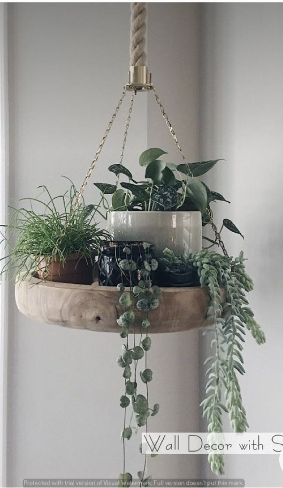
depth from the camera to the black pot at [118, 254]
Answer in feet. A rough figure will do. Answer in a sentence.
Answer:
The range from the camera to the black pot at [118, 254] is 4 feet.
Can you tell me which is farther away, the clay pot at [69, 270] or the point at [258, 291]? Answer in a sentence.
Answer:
From the camera's viewpoint, the farther of the clay pot at [69, 270] and the point at [258, 291] is the point at [258, 291].
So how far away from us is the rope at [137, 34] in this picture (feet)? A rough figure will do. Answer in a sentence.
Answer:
The rope at [137, 34] appears at a camera distance of 4 feet.
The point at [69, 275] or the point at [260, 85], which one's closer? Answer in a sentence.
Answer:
Out of the point at [260, 85] and the point at [69, 275], closest to the camera is the point at [69, 275].
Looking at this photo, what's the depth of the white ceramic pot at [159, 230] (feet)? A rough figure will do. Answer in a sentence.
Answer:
The depth of the white ceramic pot at [159, 230] is 4 feet.
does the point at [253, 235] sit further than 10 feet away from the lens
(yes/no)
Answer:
No
